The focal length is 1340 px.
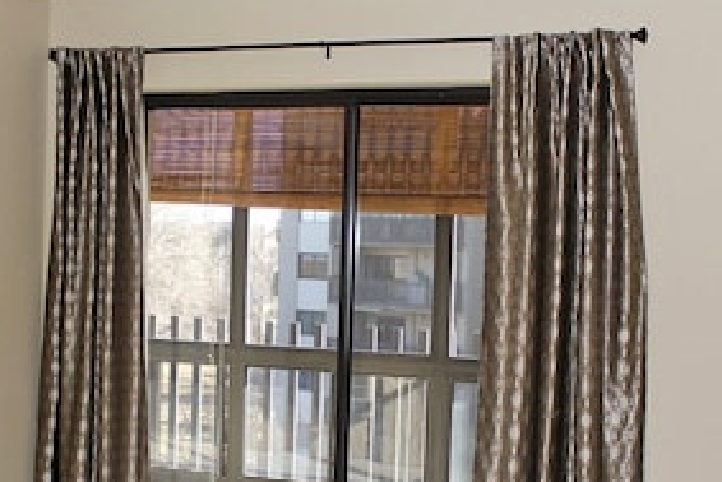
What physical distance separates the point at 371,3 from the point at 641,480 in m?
1.88

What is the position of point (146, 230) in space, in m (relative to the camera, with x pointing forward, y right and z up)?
(5.01, -0.81, 0.04)

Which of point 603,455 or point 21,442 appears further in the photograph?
point 21,442

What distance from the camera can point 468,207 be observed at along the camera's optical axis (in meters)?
4.77

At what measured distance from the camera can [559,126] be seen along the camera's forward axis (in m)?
4.39

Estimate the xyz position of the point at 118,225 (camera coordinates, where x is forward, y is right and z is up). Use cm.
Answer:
(499, -91, 6)

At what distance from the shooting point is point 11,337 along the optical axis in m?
5.05

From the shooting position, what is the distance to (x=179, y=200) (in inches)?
204

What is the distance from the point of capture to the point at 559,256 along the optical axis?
4345mm

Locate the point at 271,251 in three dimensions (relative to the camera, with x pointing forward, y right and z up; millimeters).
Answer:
(5049, -338, -39)

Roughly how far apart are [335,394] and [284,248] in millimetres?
579

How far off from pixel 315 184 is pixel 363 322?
1.78ft

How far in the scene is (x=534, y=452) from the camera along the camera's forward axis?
4.40 metres

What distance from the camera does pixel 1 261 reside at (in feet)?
16.4

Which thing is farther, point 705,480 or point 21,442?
point 21,442

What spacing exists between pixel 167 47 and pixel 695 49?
194 centimetres

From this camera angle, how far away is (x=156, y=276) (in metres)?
5.21

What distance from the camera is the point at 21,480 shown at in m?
5.11

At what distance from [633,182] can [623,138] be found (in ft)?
0.47

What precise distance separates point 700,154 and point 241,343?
1828 mm
